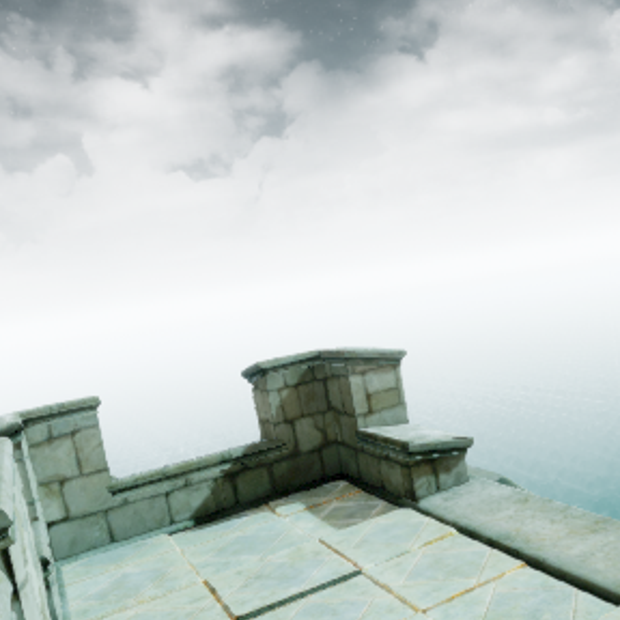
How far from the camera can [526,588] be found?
405cm

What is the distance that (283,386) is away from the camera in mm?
7228

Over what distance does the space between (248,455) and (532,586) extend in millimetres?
3609

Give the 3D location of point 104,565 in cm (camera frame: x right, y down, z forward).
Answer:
(-165, 220, 619)

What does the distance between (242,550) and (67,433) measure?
189 centimetres

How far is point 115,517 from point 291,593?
8.12ft

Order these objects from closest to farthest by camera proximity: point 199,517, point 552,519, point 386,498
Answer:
point 552,519 → point 386,498 → point 199,517

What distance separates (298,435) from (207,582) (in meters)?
2.18

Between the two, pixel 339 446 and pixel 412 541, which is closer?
pixel 412 541

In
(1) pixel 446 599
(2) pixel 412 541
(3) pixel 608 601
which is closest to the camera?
(3) pixel 608 601

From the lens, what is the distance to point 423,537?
5.18 m

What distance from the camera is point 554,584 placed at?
401cm

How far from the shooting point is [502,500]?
5.47m

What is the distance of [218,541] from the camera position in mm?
6204

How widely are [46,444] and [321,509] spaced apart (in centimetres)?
243

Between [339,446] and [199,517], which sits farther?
[339,446]

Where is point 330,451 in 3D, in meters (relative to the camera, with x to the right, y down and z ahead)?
(0.27, 1.55, 7.37)

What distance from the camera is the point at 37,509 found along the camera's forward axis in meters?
5.89

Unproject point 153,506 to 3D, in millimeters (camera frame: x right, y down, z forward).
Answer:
(-1369, 1880, 6752)

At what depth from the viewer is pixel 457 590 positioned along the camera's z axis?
4218 millimetres

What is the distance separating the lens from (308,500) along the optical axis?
6823mm

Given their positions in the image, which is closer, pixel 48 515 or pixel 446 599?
pixel 446 599

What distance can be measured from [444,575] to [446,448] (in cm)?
165
